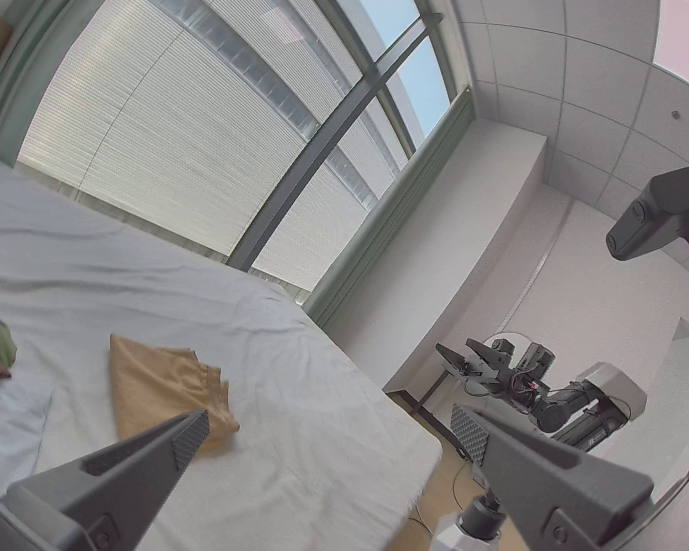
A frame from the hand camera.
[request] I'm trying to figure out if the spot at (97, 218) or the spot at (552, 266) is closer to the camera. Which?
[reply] spot at (97, 218)
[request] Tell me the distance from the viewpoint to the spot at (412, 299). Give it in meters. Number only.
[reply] 2.18
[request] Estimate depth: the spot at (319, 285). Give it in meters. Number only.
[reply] 2.11
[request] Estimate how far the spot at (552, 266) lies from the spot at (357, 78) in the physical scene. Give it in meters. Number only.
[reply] 2.57
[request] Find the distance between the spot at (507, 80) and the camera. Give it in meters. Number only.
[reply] 1.77
